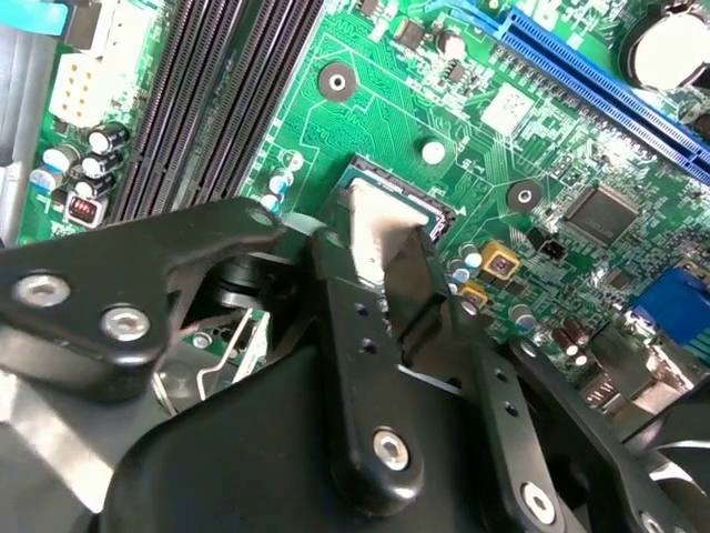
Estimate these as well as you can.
[request] Which is closer to where the photo was taken from, the point at (24, 203) or the point at (336, 72)?
[reply] The point at (336, 72)
[request] Which is closer to where the photo was taken from, the point at (353, 116) or the point at (596, 341)?
[reply] The point at (353, 116)
[request] Which is closer to where the photo was taken from, the point at (597, 328) or the point at (114, 188)?
[reply] The point at (114, 188)
